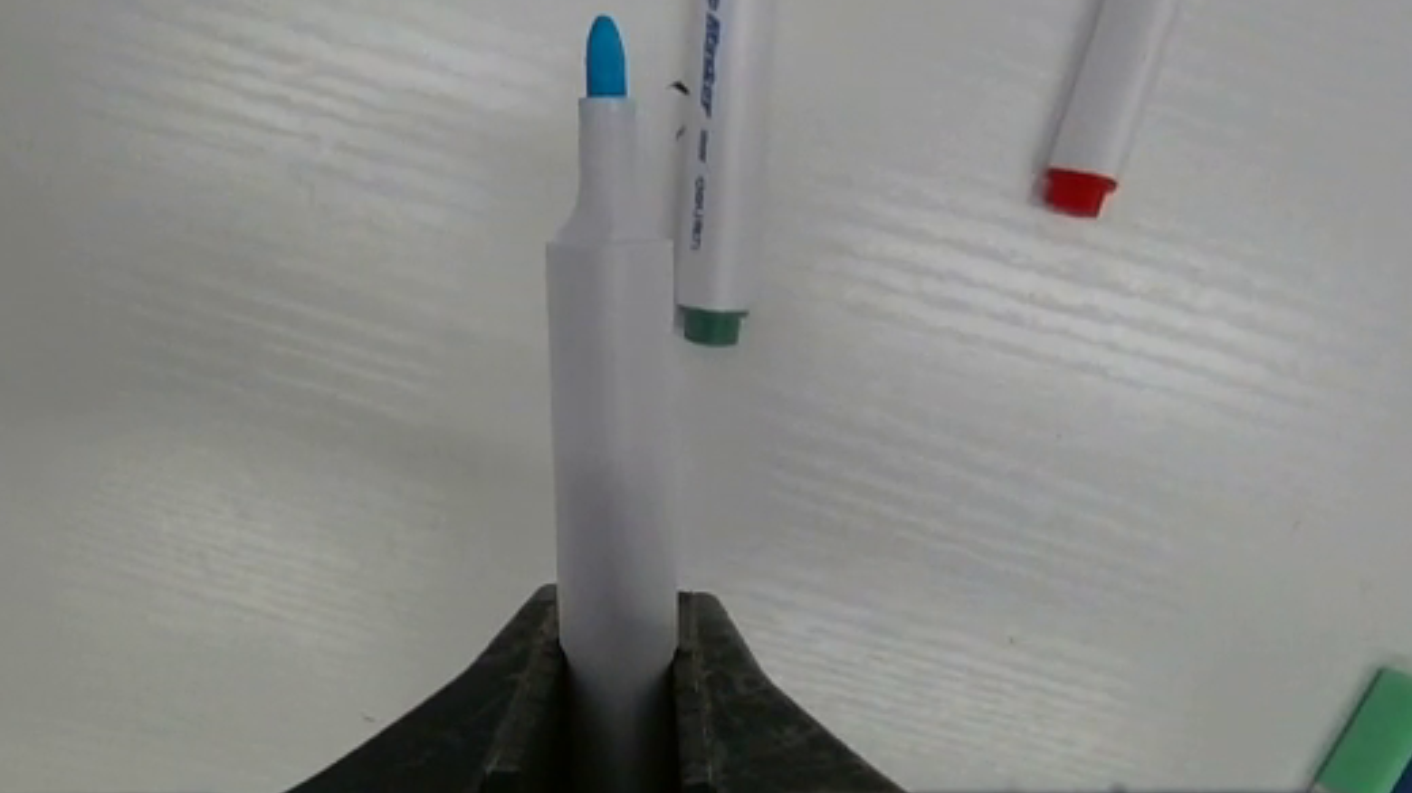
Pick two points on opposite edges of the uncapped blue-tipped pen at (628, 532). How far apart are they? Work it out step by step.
Real span: about 1.2 cm
Edge pixels: (557, 534), (674, 532)
Span in the image = sqrt((674 - 557)^2 + (534 - 532)^2) = 117 px
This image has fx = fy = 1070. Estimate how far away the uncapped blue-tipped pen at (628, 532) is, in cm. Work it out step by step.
Distance from the camera = focal length * real span / span in the image = 1070 * 1.2 / 117 = 11.0 cm
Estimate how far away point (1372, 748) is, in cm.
23.0
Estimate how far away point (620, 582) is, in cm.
10.9
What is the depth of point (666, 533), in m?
0.111
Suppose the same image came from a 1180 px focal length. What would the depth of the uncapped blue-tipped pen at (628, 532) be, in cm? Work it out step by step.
Distance from the camera = focal length * real span / span in the image = 1180 * 1.2 / 117 = 12.1 cm
